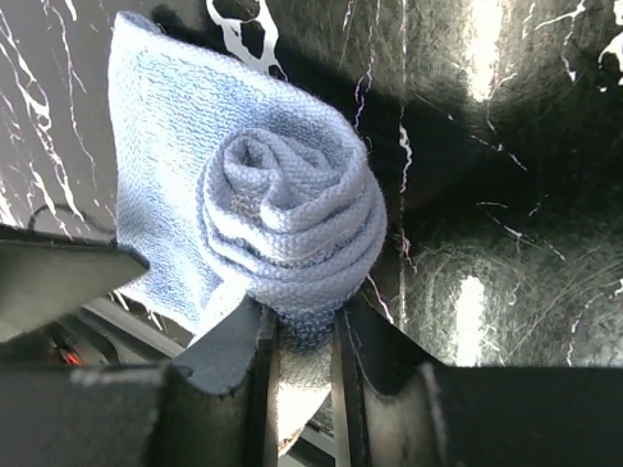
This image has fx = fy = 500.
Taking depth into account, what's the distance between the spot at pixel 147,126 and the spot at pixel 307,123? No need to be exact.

about 0.06 m

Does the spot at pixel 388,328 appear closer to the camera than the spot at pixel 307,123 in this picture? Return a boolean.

true

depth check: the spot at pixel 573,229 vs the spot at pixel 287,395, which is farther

the spot at pixel 287,395

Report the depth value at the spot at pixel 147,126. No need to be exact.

about 0.15 m

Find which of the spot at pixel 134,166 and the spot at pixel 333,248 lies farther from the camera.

the spot at pixel 134,166

